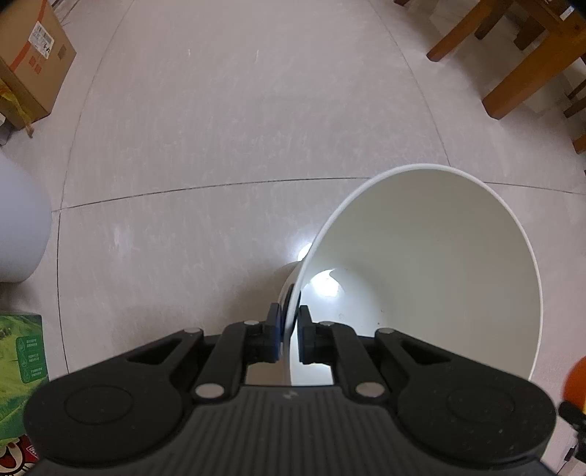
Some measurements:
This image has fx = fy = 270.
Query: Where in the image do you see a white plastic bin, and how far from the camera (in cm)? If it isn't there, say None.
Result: (439, 238), 22.0 centimeters
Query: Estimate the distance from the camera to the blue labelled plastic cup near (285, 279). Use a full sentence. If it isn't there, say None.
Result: None
